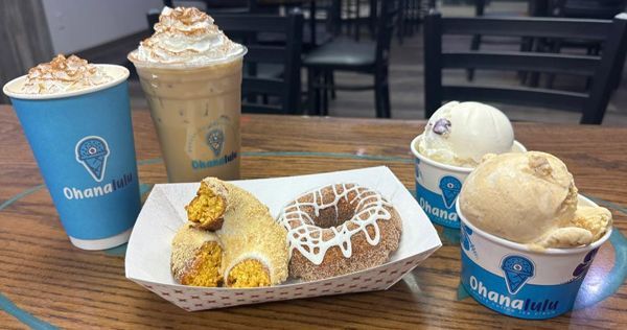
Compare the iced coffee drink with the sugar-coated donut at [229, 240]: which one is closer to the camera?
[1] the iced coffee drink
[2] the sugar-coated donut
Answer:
2
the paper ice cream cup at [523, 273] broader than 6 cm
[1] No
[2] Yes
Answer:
2
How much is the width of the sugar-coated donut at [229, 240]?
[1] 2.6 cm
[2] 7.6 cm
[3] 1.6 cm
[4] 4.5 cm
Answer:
2
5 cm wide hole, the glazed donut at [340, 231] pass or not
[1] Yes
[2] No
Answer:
2
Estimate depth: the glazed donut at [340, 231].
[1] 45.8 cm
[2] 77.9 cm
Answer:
1
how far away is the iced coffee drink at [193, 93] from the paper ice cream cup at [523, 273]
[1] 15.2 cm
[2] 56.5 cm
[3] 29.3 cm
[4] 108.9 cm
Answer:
3
